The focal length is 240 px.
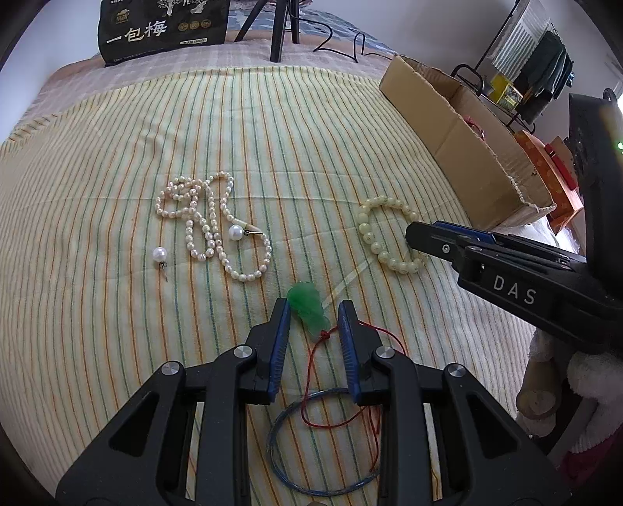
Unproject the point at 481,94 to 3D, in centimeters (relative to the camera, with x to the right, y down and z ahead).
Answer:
(132.2, -117.9, 123.7)

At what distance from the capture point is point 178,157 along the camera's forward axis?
0.146 metres

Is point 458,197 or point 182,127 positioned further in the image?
point 458,197

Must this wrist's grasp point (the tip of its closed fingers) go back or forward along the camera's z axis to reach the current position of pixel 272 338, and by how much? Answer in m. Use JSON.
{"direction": "back", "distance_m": 0.044}

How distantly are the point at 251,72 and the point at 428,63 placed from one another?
207.6cm

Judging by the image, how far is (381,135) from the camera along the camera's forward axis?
0.713ft

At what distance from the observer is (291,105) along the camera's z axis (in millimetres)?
208

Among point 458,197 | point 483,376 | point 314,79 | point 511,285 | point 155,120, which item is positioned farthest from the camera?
point 314,79

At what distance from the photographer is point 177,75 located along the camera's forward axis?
197 mm

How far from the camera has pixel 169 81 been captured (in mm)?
190

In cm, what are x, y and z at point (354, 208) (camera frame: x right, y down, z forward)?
(2.9, -2.6, 16.3)

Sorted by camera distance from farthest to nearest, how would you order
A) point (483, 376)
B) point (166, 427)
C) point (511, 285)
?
point (483, 376), point (511, 285), point (166, 427)

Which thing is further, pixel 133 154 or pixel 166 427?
pixel 133 154

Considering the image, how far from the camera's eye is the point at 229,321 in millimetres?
111

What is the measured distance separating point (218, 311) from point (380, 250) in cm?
10.3

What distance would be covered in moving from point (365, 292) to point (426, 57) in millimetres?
2205

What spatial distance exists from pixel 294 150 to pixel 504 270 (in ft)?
0.523

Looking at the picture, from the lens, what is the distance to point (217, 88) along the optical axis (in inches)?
7.77

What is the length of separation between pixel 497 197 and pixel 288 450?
0.237m

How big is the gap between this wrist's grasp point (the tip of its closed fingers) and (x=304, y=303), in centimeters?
1.0

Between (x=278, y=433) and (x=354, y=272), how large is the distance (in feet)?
0.328

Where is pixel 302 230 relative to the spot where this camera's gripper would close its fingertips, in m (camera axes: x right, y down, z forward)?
(-0.006, -0.044, 0.013)

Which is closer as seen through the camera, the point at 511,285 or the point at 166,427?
the point at 166,427

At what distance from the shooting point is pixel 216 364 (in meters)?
0.070

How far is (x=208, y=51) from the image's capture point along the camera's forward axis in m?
0.254

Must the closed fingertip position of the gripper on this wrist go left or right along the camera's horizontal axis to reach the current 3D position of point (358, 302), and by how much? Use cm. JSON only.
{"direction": "right", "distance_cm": 2.6}

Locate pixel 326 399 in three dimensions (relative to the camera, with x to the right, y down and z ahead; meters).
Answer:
(0.007, 0.078, 0.104)
